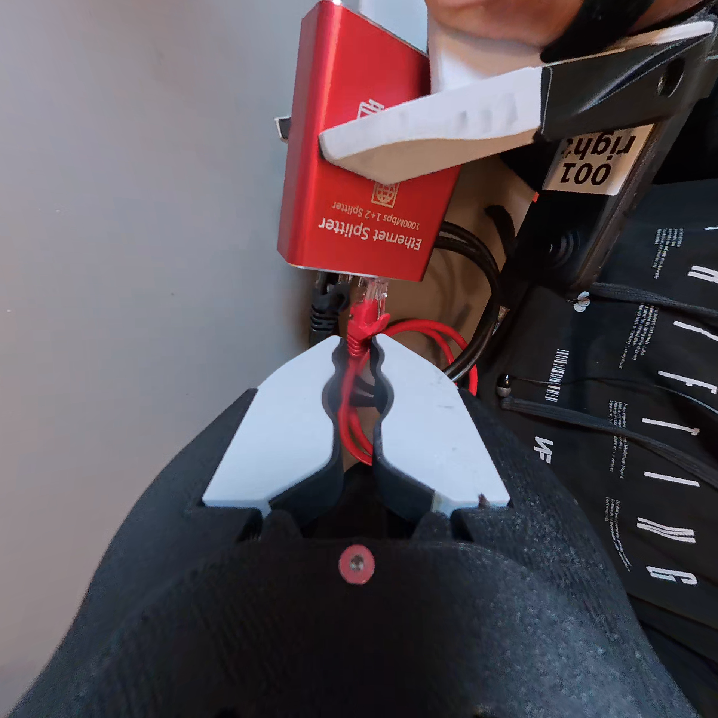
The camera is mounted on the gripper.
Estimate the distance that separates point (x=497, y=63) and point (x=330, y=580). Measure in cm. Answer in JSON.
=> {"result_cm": 12.0}
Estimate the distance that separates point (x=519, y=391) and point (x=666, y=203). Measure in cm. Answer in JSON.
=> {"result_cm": 20.9}
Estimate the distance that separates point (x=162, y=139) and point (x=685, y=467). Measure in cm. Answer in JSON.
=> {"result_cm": 38.0}
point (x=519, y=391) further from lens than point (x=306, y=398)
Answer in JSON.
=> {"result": true}
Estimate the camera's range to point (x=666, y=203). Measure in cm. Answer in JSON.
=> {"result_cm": 26.7}
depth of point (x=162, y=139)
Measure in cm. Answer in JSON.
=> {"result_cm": 10.1}
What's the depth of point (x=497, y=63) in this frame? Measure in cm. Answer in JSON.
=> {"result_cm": 7.6}
